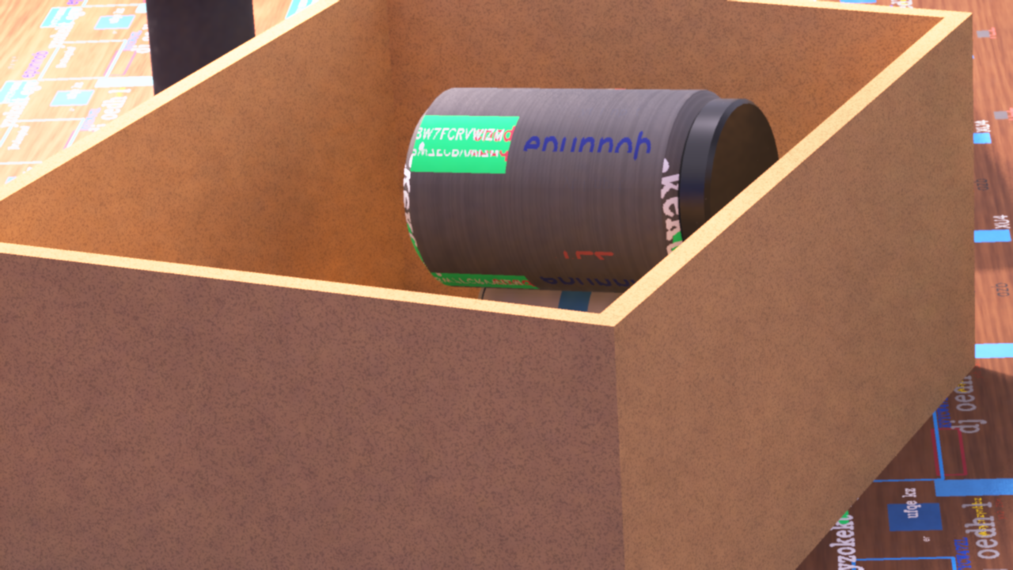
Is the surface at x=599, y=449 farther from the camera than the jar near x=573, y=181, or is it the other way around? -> My answer is the jar near x=573, y=181.
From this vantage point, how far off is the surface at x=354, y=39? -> Roughly 1.71 m from the viewpoint.
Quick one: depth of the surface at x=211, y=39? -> Roughly 1.89 m from the viewpoint.
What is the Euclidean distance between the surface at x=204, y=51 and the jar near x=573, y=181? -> Roughly 0.41 m.
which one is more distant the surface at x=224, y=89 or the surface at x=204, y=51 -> The surface at x=204, y=51 is further.
